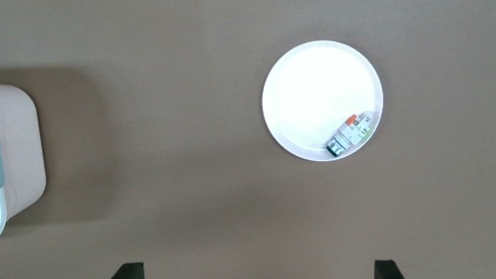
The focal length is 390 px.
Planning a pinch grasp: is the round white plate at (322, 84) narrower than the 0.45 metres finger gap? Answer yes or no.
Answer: yes
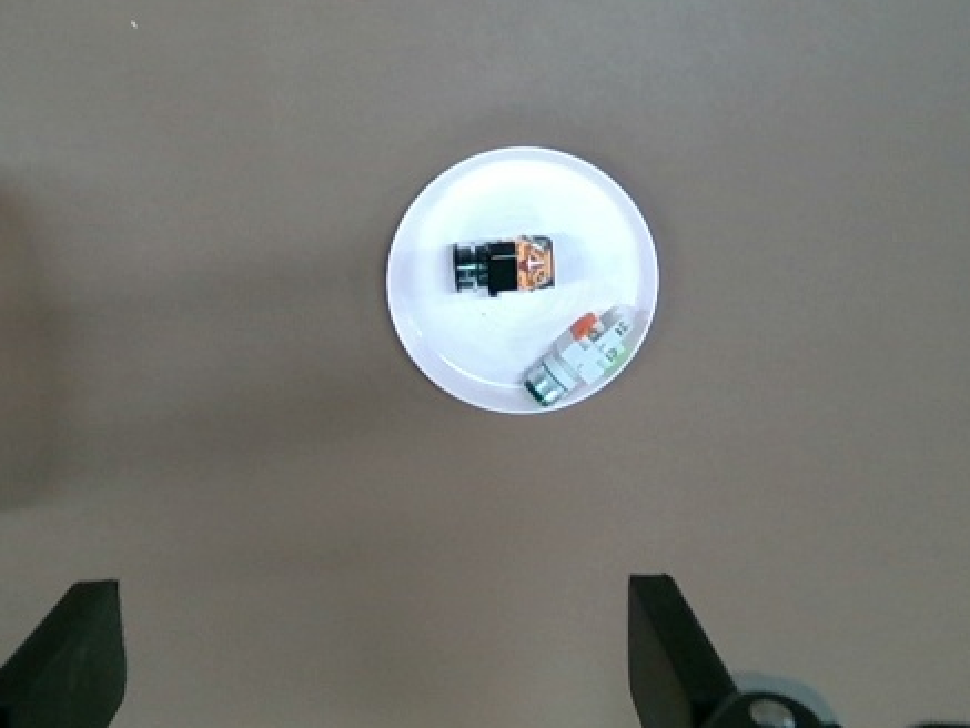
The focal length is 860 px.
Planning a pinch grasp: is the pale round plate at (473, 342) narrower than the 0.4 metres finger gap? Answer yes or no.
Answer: yes
